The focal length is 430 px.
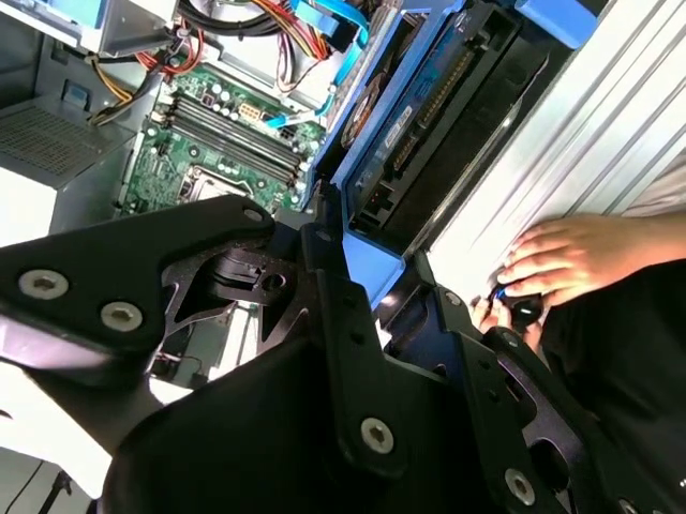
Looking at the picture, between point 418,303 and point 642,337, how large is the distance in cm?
65.8

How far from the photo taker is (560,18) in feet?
0.36

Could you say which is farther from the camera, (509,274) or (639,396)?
(639,396)

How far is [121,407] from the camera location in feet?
0.21

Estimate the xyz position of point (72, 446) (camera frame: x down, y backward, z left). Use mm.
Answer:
(28, -61, 39)

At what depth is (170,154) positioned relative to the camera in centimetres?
43.4

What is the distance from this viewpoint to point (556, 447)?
0.315 ft

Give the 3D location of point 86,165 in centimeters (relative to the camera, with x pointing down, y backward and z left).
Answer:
(-7.3, -34.4, 20.9)

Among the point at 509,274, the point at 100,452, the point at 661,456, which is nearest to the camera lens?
the point at 100,452

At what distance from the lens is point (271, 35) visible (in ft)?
1.28

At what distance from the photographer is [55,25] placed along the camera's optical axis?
244mm

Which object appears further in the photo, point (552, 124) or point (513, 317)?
point (513, 317)

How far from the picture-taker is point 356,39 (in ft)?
1.05

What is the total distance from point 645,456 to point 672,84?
0.52 m

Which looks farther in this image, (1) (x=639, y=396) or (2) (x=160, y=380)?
(1) (x=639, y=396)

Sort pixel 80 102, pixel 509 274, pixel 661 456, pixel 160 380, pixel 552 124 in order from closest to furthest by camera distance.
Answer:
pixel 160 380 < pixel 80 102 < pixel 552 124 < pixel 509 274 < pixel 661 456

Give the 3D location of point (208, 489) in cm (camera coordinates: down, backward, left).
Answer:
(3.0, -5.4, 1.7)

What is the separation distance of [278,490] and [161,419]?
0.02 metres

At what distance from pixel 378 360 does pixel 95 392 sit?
4.7 cm

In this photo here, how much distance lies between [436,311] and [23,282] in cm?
9.3

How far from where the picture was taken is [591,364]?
71.5cm

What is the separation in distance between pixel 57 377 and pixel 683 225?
0.60 metres

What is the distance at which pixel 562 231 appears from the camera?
0.48m
